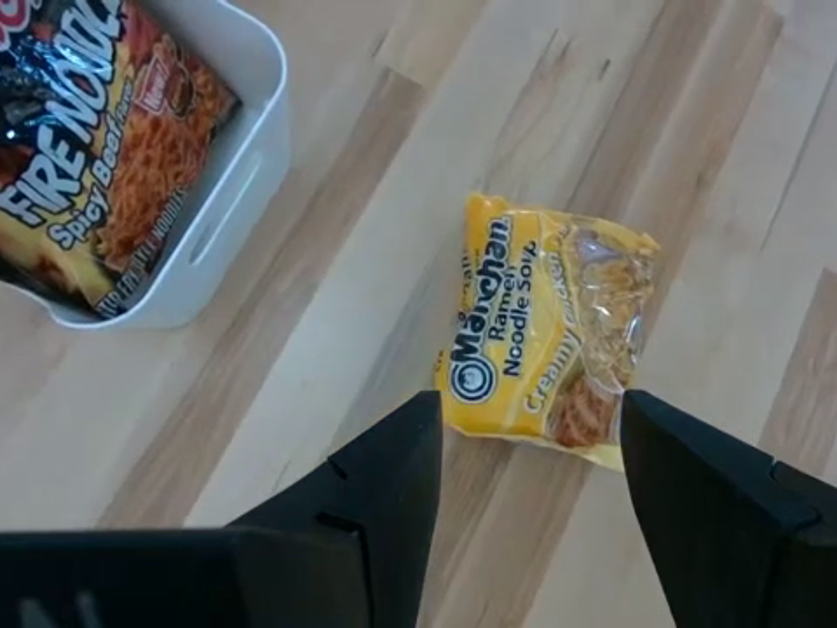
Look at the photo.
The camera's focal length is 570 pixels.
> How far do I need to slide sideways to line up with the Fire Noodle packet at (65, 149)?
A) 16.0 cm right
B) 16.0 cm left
B
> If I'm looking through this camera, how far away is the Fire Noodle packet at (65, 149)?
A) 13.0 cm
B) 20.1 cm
B
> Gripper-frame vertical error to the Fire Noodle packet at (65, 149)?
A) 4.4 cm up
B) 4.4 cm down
A
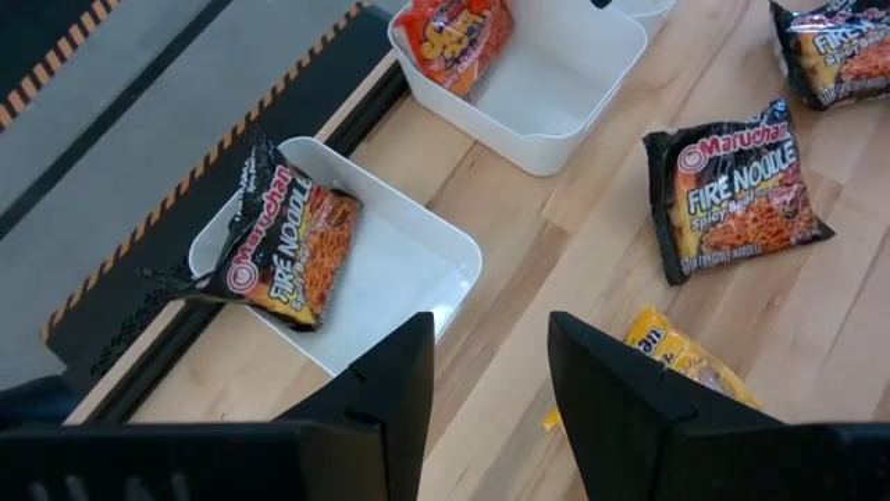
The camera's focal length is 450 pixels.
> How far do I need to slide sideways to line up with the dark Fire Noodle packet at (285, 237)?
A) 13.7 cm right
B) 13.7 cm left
B
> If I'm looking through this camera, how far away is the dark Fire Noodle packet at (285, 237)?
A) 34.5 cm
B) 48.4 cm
A
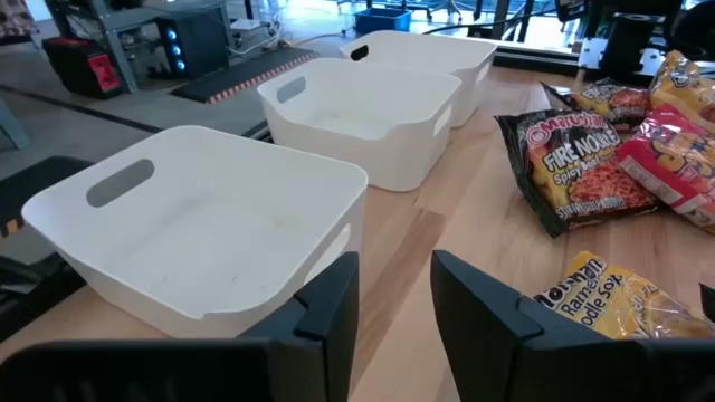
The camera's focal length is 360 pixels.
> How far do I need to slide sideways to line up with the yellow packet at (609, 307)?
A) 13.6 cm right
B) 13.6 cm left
A
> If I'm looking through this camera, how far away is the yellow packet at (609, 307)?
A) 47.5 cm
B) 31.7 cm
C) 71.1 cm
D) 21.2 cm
D
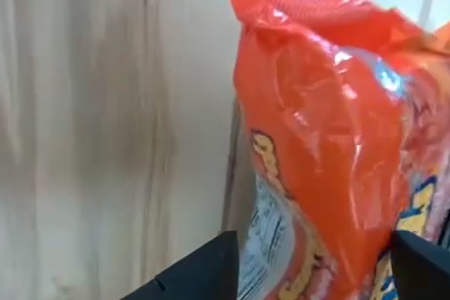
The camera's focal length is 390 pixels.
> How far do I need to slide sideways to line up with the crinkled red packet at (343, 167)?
0.3 cm right
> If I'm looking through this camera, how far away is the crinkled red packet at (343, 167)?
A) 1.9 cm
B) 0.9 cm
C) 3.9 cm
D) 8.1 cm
D
